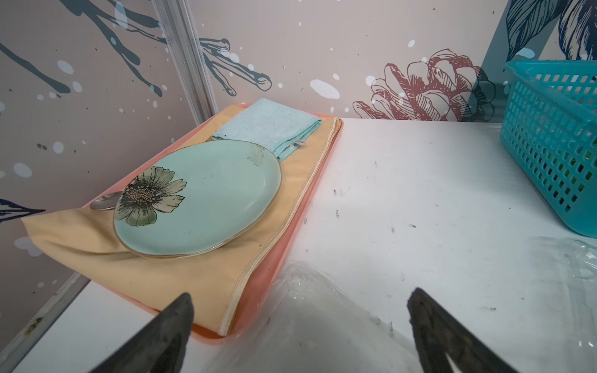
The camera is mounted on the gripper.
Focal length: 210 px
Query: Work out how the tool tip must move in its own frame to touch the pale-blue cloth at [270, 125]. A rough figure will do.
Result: 49 millimetres to the left, 4 millimetres up, 323 millimetres forward
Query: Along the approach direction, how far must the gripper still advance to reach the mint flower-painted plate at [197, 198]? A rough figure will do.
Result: 161 millimetres
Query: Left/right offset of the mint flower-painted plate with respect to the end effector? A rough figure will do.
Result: 123 millimetres to the left
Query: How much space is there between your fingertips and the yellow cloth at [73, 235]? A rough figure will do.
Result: 263 millimetres
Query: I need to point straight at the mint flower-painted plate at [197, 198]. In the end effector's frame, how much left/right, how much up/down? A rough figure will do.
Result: 123 millimetres to the left, 45 millimetres down
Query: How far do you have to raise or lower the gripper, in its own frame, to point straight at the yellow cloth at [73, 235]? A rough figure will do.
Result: 55 millimetres down
